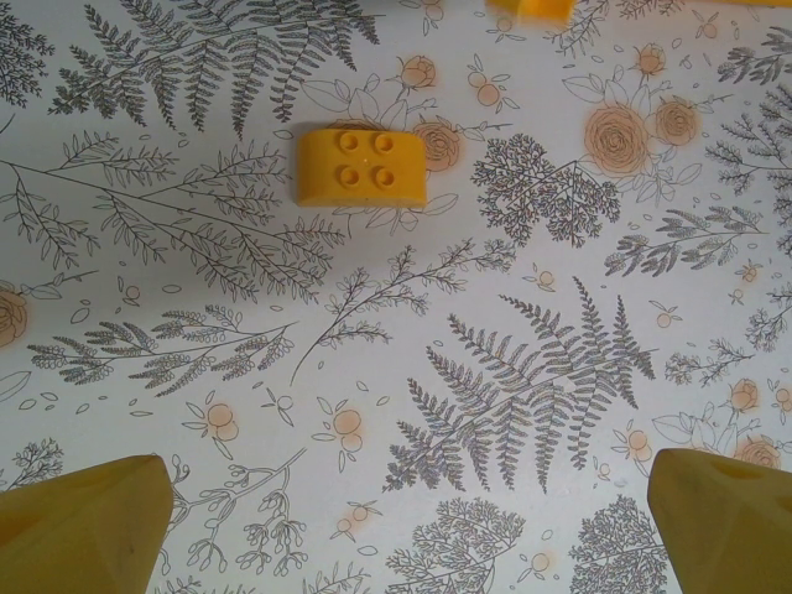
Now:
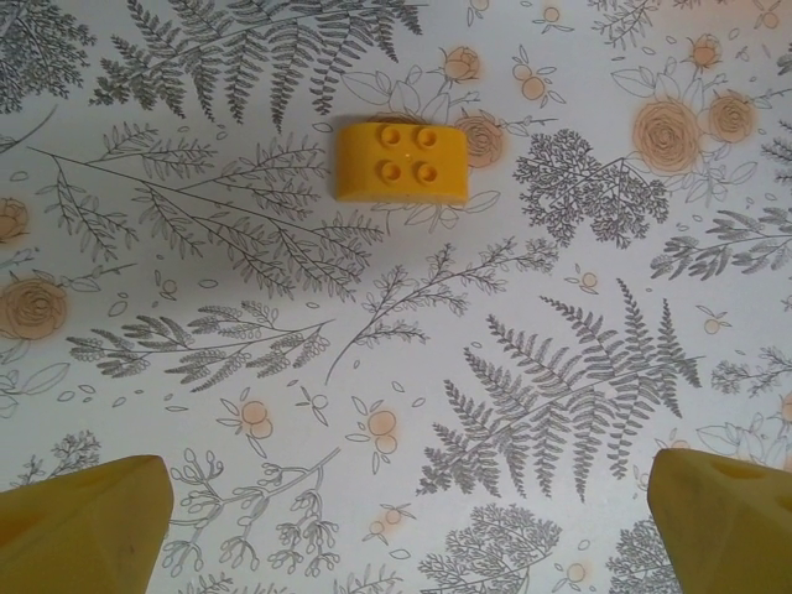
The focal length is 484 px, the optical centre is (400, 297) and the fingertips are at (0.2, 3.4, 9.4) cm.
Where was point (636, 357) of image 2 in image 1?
[593, 351]
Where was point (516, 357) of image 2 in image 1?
[477, 354]
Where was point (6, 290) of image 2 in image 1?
out of view
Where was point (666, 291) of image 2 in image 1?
[620, 287]
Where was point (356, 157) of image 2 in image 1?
[316, 163]
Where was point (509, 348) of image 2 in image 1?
[470, 346]
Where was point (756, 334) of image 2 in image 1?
[706, 327]
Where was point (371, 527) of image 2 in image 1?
[339, 525]
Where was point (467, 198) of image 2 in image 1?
[426, 201]
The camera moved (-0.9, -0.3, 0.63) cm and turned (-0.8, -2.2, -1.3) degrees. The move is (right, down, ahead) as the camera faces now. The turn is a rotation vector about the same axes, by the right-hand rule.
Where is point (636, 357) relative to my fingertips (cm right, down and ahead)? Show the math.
Same point in image 1: (593, 351)
Lens distortion: small
Without the rotation = (593, 351) rotated by (0.8, 2.2, 1.3) degrees = (613, 350)
Disparity in x = 613 - 636 = -23 px
Pixels from centre = 613 - 400 = 213 px
Depth = (focal length × move right - pixels from centre × move ahead) / disparity = (484 × (-0.9) - 213 × 0.63) / (-23) = (-435.6 - 134.19) / (-23) = -569.79 / (-23) = 24.8 cm
Right of the camera = (x - centre x) × depth / focal length = (636 - 400) × 24.8 / 484 = 12.1 cm
Down from the camera = (y - centre y) × depth / focal length = (357 - 297) × 24.8 / 484 = 3.1 cm
From the fingertips = (right, down, depth) - fingertips = (12.1, 3.1, 24.8) - (0.2, 3.4, 9.4) = (11.9, -0.3, 15.4) cm
Between the fingers? no
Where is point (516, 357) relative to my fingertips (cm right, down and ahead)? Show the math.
Same point in image 1: (477, 354)
Lens distortion: small
Without the rotation = (477, 354) rotated by (0.8, 2.2, 1.3) degrees = (495, 349)
Disparity in x = 495 - 516 = -21 px
Pixels from centre = 495 - 400 = 95 px
Depth = (focal length × move right - pixels from centre × move ahead) / disparity = (484 × (-0.9) - 95 × 0.63) / (-21) = (-435.6 - 59.85) / (-21) = -495.45 / (-21) = 23.6 cm
Right of the camera = (x - centre x) × depth / focal length = (516 - 400) × 23.6 / 484 = 5.7 cm
Down from the camera = (y - centre y) × depth / focal length = (357 - 297) × 23.6 / 484 = 2.9 cm
From the fingertips = (right, down, depth) - fingertips = (5.7, 2.9, 23.6) - (0.2, 3.4, 9.4) = (5.5, -0.5, 14.2) cm
Between the fingers? no
